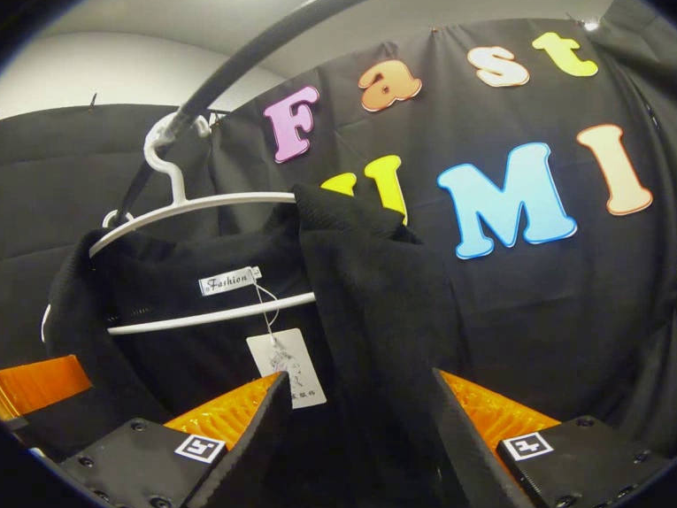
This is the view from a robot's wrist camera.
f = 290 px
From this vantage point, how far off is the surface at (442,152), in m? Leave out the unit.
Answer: 0.731
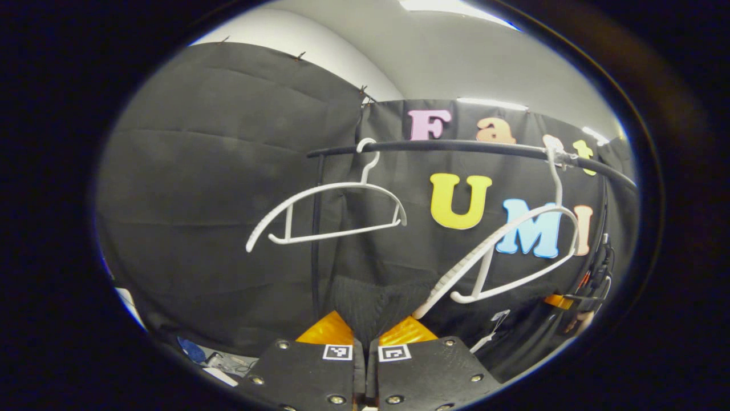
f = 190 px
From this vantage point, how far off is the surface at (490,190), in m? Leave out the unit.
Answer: 0.740
